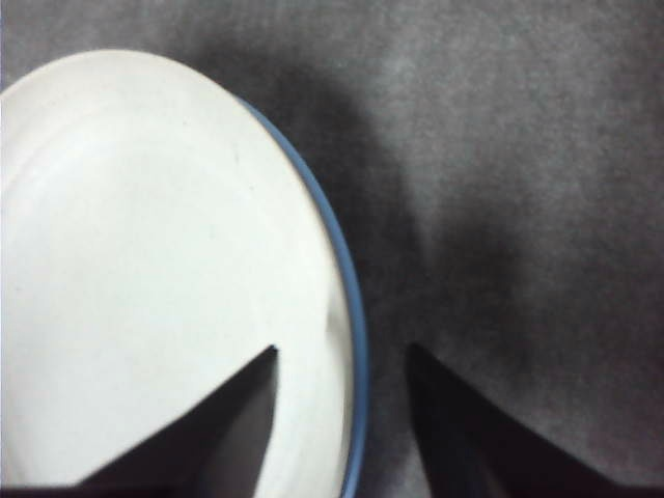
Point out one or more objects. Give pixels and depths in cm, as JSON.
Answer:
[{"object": "white plate", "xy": [144, 259], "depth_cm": 17.6}]

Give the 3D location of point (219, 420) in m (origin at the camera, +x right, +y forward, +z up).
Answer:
(-0.022, 0.084, -0.031)

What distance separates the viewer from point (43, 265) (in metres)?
0.201

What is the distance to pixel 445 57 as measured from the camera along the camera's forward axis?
0.467 ft

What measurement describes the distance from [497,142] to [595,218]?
0.108 ft

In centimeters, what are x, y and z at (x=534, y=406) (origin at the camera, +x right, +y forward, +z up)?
(5.1, 12.2, -4.1)

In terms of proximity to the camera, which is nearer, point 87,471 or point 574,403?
point 574,403

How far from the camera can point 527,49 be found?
5.18 inches

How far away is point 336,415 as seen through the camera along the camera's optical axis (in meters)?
0.124

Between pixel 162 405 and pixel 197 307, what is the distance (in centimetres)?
3.8

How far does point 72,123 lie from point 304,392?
0.444 ft

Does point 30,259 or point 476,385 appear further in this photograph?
point 30,259

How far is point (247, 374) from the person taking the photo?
103mm

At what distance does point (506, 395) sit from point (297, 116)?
0.112 metres

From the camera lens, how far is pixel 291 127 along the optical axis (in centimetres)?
16.5

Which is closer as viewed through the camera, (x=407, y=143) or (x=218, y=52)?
(x=407, y=143)

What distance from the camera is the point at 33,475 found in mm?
193

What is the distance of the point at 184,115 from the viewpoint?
15.2 cm
